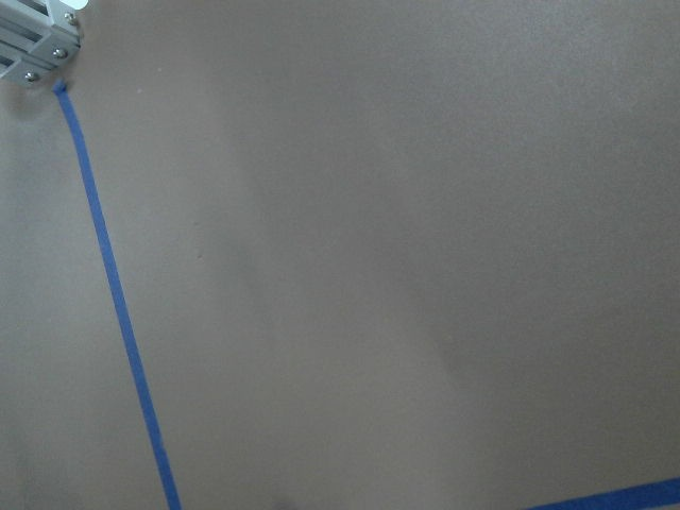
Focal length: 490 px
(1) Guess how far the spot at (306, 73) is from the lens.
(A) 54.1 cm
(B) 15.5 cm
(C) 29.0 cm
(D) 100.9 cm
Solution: C
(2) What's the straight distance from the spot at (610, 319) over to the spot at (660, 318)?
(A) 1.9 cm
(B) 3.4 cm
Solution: A
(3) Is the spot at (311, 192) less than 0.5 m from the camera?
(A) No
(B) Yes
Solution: B
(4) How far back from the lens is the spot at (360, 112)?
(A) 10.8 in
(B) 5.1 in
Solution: A
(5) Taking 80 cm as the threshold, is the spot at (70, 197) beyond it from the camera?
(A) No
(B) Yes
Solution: A
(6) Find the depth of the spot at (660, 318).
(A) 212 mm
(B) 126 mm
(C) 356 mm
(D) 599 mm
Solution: A
